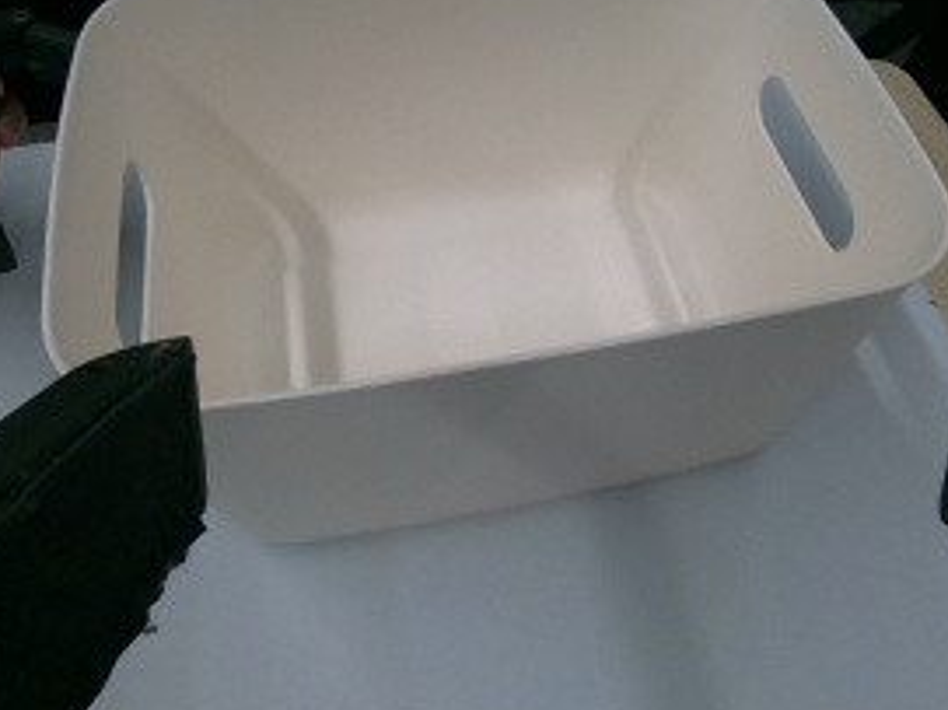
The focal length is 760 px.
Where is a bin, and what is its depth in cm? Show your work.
Position in the image: (526, 428)
Edges: (45, 281), (931, 170)
Span in the image = sqrt((931 - 45)^2 + (281 - 170)^2) = 893 px
Real span: about 25.9 cm
Depth = focal length * real span / span in the image = 760 * 25.9 / 893 = 22.0 cm
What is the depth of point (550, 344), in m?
0.366
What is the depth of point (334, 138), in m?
0.350
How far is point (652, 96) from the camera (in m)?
0.367
